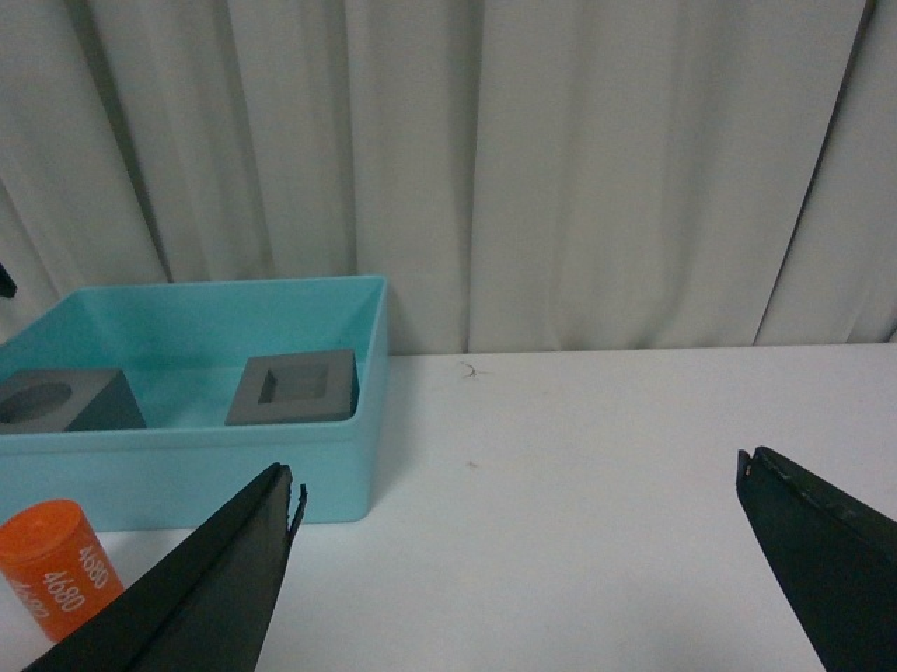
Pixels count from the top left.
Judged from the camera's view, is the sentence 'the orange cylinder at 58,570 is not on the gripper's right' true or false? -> True
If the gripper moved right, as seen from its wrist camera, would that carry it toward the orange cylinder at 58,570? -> No
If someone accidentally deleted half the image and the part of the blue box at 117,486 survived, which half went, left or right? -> Right
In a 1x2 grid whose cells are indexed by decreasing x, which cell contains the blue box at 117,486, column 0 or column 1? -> Column 1
